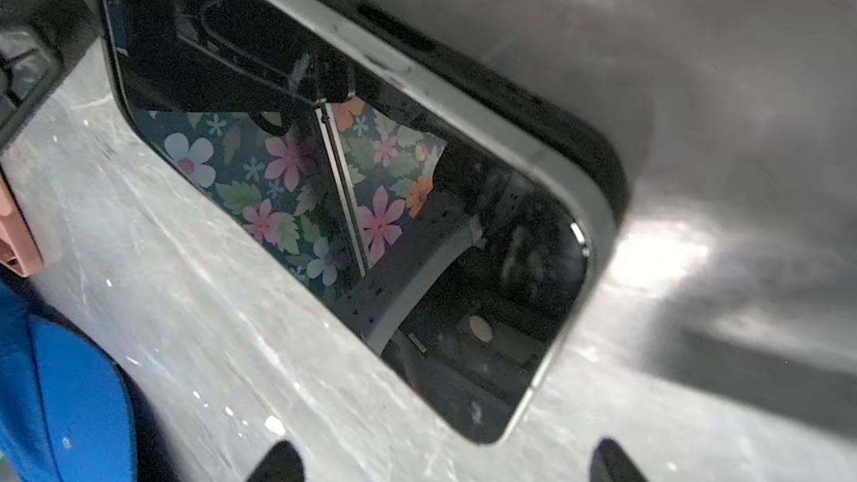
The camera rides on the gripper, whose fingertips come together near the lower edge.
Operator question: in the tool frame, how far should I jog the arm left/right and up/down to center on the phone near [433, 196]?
It's 1 mm to the right and 37 mm up.
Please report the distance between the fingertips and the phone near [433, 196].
Estimated at 46 mm.
